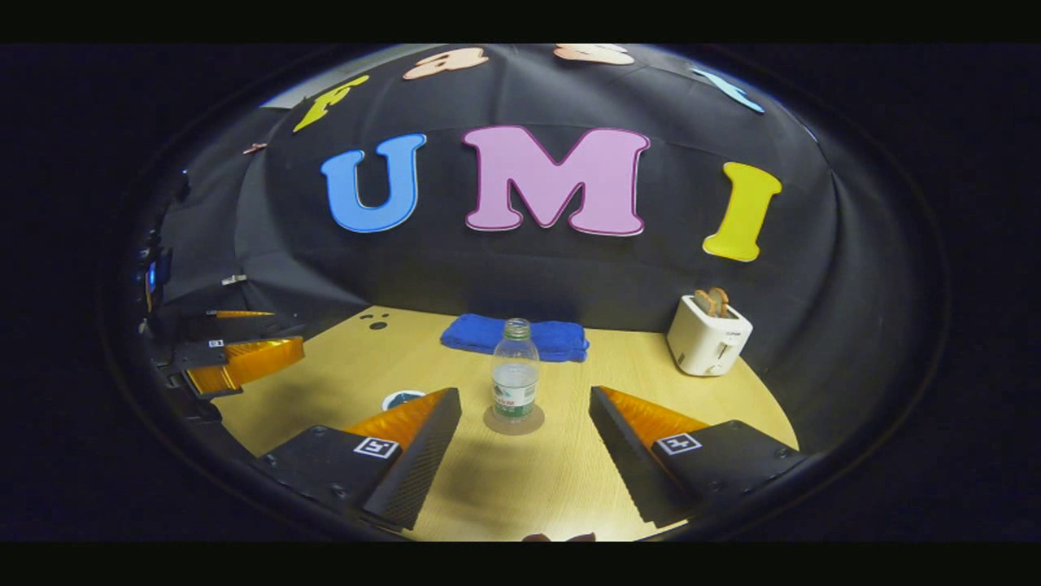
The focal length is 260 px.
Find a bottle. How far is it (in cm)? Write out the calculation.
Location: (515, 378)
Edges: (492, 370), (538, 370)
Apparent span = 538 − 492 = 46 px
True span ≈ 5.9 cm
Distance = focal length × true span ÷ apparent span = 260 × 5.9 ÷ 46 = 33.3 cm
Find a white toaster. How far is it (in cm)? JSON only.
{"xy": [709, 338], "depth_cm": 44.0}
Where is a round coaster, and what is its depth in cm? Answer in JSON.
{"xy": [513, 421], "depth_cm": 37.2}
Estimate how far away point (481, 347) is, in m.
0.600
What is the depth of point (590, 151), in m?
0.468
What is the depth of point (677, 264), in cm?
56.8
